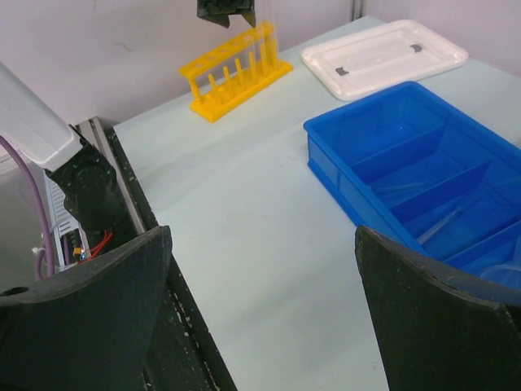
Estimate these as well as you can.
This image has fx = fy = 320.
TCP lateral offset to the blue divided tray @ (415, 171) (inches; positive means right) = +9.1
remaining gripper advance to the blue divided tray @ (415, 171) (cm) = 25.3
